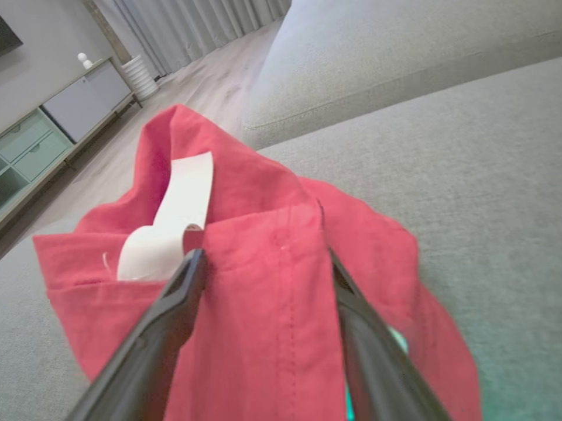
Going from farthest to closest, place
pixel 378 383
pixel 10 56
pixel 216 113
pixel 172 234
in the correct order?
pixel 10 56
pixel 216 113
pixel 172 234
pixel 378 383

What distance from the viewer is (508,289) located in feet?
0.387

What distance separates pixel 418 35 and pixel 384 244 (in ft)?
1.354

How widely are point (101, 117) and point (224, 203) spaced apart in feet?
8.847

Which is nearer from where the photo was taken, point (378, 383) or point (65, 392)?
point (378, 383)

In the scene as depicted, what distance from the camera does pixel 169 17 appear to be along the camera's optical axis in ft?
10.461

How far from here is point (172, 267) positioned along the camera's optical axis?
10.0cm

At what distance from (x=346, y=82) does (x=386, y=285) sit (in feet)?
1.276

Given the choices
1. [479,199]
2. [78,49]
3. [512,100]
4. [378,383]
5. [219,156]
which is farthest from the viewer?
[78,49]

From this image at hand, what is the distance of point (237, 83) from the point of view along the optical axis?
196.9 centimetres

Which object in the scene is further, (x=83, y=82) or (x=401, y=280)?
(x=83, y=82)

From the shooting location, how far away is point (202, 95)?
2.140 meters

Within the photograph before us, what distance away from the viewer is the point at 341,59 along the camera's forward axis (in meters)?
0.460

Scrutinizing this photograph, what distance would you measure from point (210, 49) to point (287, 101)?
346.4 cm

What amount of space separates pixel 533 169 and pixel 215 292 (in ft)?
0.566

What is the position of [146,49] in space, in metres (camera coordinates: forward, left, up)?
(3.404, 1.597, 1.904)

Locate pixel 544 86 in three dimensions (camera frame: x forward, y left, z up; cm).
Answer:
(21.6, -18.5, 8.7)

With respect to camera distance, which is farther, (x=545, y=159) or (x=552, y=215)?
(x=545, y=159)

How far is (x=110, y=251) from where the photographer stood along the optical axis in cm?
11.1

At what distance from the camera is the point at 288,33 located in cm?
73.8

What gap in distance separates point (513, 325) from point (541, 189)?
7.7cm

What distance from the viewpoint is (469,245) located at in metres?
0.138

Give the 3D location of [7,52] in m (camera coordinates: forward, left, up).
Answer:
(1.945, 1.983, 1.161)
